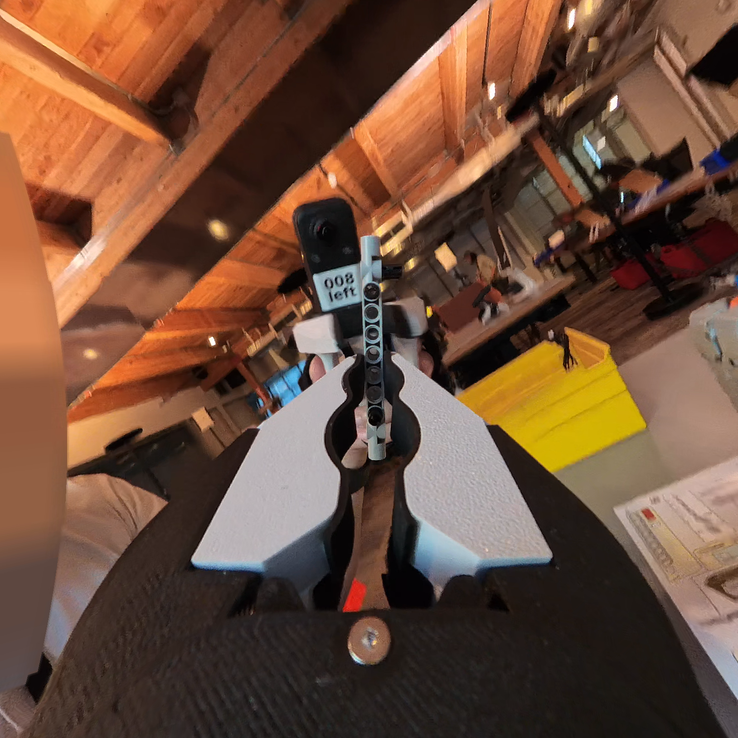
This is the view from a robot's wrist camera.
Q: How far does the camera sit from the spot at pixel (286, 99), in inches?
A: 106.5 inches, roughly.
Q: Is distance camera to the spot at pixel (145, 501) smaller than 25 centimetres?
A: nope
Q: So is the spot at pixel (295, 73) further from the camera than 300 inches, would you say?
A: nope
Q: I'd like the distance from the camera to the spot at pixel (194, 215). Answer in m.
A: Roughly 3.041 metres.
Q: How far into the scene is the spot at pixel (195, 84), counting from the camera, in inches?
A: The depth is 111.6 inches.
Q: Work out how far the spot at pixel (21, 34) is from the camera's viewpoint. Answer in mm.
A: The depth is 2010 millimetres.
